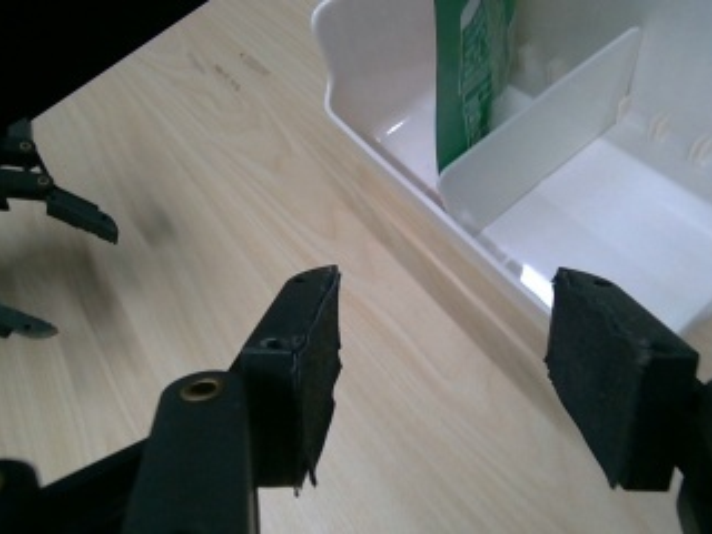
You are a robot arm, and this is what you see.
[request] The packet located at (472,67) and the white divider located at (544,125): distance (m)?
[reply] ~0.06 meters
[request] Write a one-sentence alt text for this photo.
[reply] Black gripper jaws are open above a wood-grain surface beside a white divided bin holding a green packet.
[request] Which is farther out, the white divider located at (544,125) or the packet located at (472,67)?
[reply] The white divider.
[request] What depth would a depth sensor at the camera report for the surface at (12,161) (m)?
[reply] Close to 0.29 meters.
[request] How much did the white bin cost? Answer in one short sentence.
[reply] The photo doesn't show its price, so I can't tell.
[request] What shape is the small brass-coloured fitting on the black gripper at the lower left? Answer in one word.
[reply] Round
